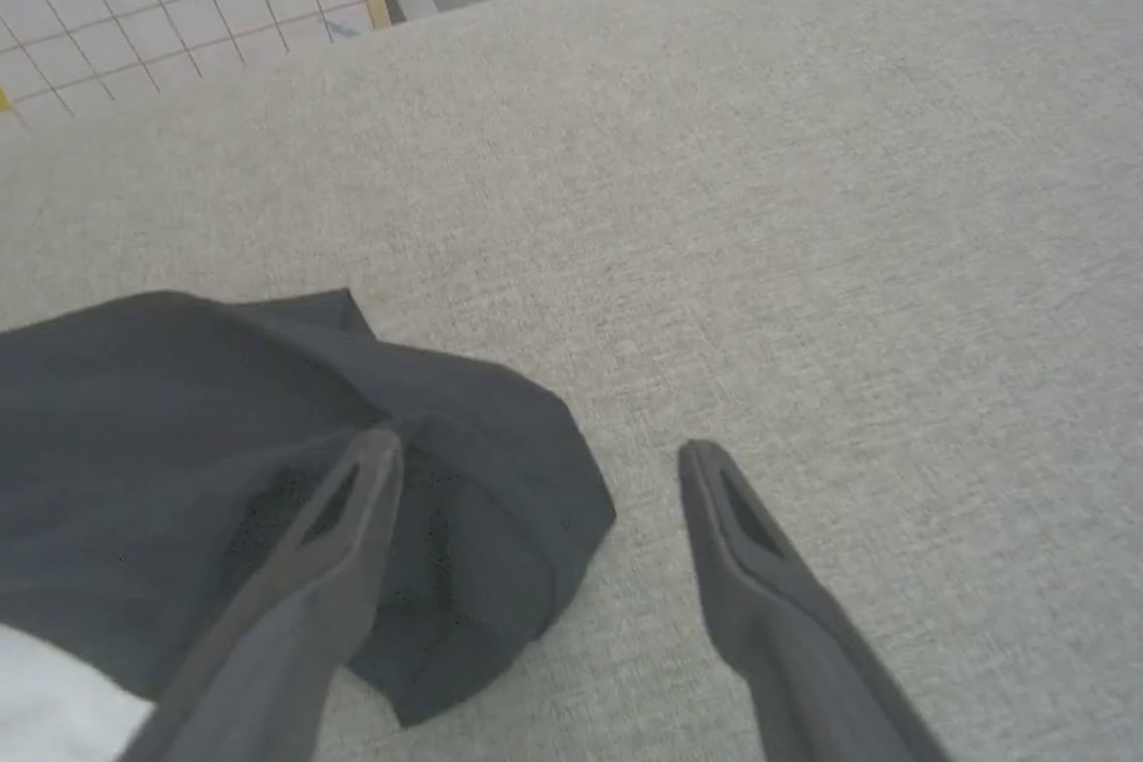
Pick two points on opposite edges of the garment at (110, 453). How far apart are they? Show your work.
Real size: about 10.0 cm
Endpoints: (90, 662), (125, 299)
Apparent size = sqrt((125 - 90)^2 + (662 - 299)^2) = 365 px
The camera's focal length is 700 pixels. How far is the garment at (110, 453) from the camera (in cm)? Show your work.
Depth = focal length * real size / apparent size = 700 * 10.0 / 365 = 19.2 cm
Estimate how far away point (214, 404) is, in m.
0.187
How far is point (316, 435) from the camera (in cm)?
17.9
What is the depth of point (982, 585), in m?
0.144
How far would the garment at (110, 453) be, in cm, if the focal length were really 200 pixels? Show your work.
Depth = focal length * real size / apparent size = 200 * 10.0 / 365 = 5.5 cm
